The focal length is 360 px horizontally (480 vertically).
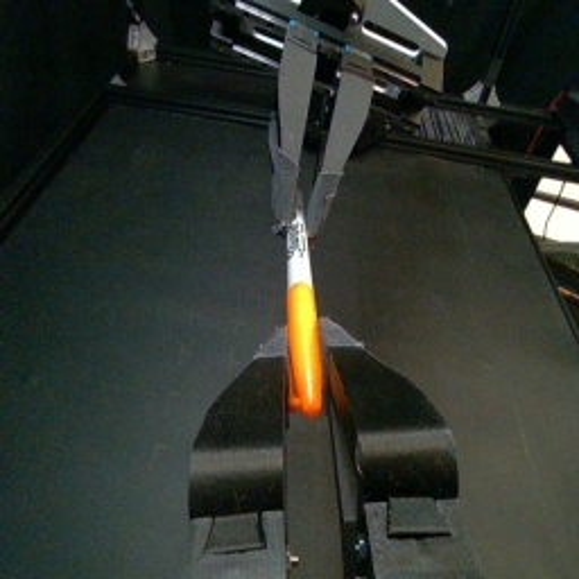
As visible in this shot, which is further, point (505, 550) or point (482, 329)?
point (482, 329)

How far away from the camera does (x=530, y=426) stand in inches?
13.96

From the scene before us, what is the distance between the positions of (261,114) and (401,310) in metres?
0.356

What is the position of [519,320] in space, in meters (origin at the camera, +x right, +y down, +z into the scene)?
(0.280, 0.024, 0.427)

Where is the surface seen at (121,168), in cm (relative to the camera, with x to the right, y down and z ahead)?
(-24.1, -13.5, 50.5)

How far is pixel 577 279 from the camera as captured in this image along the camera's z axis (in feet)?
2.084

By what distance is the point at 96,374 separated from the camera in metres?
0.340

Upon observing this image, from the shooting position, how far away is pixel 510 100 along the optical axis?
0.783 metres

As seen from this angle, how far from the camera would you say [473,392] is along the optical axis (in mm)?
370

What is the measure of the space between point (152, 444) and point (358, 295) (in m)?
0.253

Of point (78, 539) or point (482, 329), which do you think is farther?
point (482, 329)

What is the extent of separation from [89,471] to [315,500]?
0.628ft

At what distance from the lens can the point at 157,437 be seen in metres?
0.315

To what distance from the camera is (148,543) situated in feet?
0.893

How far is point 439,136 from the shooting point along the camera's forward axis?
64.3 cm

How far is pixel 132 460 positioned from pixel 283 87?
26.0cm

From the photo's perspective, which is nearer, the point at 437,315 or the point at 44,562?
the point at 44,562

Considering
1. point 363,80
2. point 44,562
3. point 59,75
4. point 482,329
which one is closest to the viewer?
point 363,80

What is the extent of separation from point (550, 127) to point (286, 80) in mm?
782

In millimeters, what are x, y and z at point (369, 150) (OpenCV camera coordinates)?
(135, -180, 592)

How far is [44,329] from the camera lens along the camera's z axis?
36.0cm

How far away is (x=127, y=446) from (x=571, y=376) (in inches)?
18.27

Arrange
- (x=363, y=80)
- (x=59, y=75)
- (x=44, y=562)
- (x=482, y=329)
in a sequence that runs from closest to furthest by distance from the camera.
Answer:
(x=363, y=80), (x=44, y=562), (x=482, y=329), (x=59, y=75)
